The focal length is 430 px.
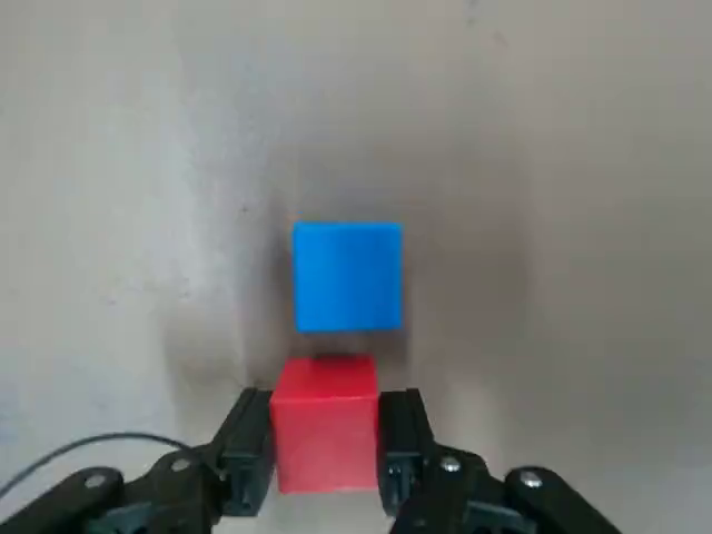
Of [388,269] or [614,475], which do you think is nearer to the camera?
[388,269]

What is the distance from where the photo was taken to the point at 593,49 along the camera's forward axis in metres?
0.172

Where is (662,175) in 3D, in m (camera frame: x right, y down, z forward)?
(0.129, -0.041, 0.181)

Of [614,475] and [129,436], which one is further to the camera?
[614,475]

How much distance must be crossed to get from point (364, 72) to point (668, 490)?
232mm

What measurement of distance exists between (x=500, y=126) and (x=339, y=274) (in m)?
0.092

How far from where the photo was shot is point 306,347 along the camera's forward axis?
17.4 centimetres

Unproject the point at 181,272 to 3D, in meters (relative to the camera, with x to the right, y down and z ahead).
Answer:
(-0.068, 0.000, 0.165)

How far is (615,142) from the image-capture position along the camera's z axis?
6.98 inches

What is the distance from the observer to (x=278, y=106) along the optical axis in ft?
0.530

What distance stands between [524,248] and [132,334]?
0.161 metres

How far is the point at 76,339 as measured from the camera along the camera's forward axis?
0.164 m

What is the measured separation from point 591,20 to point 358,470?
7.46 inches

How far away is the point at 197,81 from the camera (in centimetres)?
15.8

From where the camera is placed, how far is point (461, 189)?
6.81 inches

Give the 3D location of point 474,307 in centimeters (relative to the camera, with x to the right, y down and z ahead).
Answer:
(4.8, 1.5, 18.0)

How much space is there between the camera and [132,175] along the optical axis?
0.159 metres

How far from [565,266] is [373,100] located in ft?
0.345

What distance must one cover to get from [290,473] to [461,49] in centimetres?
16.3

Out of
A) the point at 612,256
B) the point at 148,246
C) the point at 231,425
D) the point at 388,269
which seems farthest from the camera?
the point at 612,256

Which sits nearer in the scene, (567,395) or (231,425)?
(231,425)

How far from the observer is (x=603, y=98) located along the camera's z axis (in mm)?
175

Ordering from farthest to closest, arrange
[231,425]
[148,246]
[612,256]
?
[612,256] → [148,246] → [231,425]
